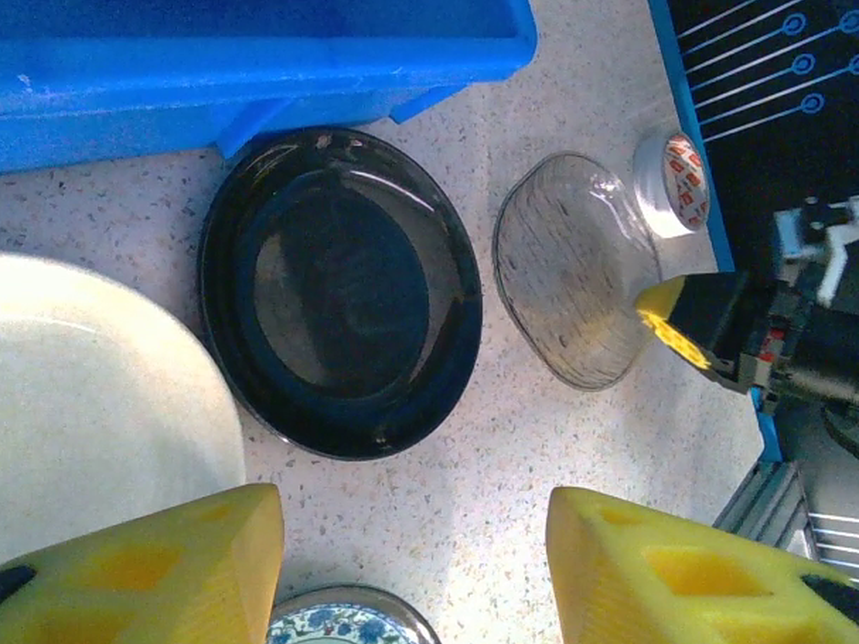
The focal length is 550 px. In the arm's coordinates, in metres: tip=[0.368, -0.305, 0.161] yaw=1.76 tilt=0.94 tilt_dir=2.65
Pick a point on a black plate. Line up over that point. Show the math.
Black plate: pixel (338, 293)
Where the gripper would land: (162, 466)
Gap right in the image ~ 0.071 m
Gap up in the image ~ 0.076 m
Image right, in the arm's axes = (cos(yaw), sin(yaw)) = (cos(1.76), sin(1.76)) = (-0.188, 0.982)
Image up, in the arm's axes = (-sin(yaw), cos(yaw)) = (-0.982, -0.188)
Move = gap right * image right + gap up * image up = 0.071 * (-0.188, 0.982) + 0.076 * (-0.982, -0.188) = (-0.088, 0.055) m
Target = tip + move = (0.368, -0.305) + (-0.088, 0.055) = (0.280, -0.250) m
Distance to move = sqrt((-0.088)**2 + 0.055**2) = 0.104 m
Lined up already (within 0.02 m)? 0.104 >= 0.02, so no
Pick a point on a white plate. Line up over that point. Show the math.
White plate: pixel (79, 398)
Where the gripper would land: (162, 466)
Gap right in the image ~ -0.029 m
Gap up in the image ~ 0.024 m
Image right, in the arm's axes = (cos(yaw), sin(yaw)) = (cos(1.76), sin(1.76)) = (-0.188, 0.982)
Image up, in the arm's axes = (-sin(yaw), cos(yaw)) = (-0.982, -0.188)
Move = gap right * image right + gap up * image up = -0.029 * (-0.188, 0.982) + 0.024 * (-0.982, -0.188) = (-0.018, -0.033) m
Target = tip + move = (0.368, -0.305) + (-0.018, -0.033) = (0.350, -0.338) m
Distance to move = sqrt((-0.018)**2 + (-0.033)**2) = 0.038 m
Lined up already (within 0.02 m)? 0.038 >= 0.02, so no
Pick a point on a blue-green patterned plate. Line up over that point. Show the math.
Blue-green patterned plate: pixel (350, 629)
Where the gripper would land: (162, 466)
Gap right in the image ~ 0.084 m
Gap up in the image ~ -0.071 m
Image right, in the arm's axes = (cos(yaw), sin(yaw)) = (cos(1.76), sin(1.76)) = (-0.188, 0.982)
Image up, in the arm's axes = (-sin(yaw), cos(yaw)) = (-0.982, -0.188)
Move = gap right * image right + gap up * image up = 0.084 * (-0.188, 0.982) + (-0.071) * (-0.982, -0.188) = (0.054, 0.096) m
Target = tip + move = (0.368, -0.305) + (0.054, 0.096) = (0.422, -0.209) m
Distance to move = sqrt(0.054**2 + 0.096**2) = 0.110 m
Lined up already (within 0.02 m)? 0.110 >= 0.02, so no
